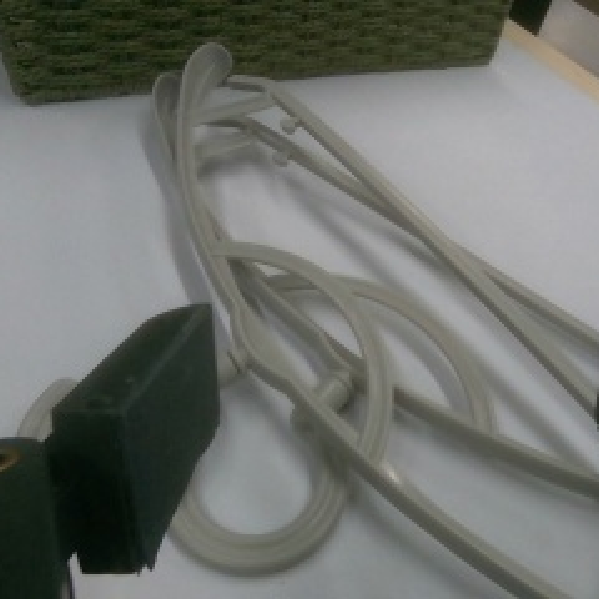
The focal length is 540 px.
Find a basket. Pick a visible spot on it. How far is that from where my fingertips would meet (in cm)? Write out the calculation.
Where the fingertips would meet: pixel (401, 341), depth: about 11.2 cm
Basket: pixel (88, 48), depth: about 32.0 cm
Forward = object depth - fingertip depth = 32.0 - 11.2 = 20.8 cm
Right of the fingertips: about -16.9 cm
Down from the fingertips: about -15.9 cm
Straight-line distance = sqrt(forward^2 + right^2 + down^2) = sqrt(20.8^2 + (-16.9)^2 + (-15.9)^2) = 31.2 cm
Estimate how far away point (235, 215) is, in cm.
28.7
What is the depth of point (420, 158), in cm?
35.6
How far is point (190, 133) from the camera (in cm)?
30.6
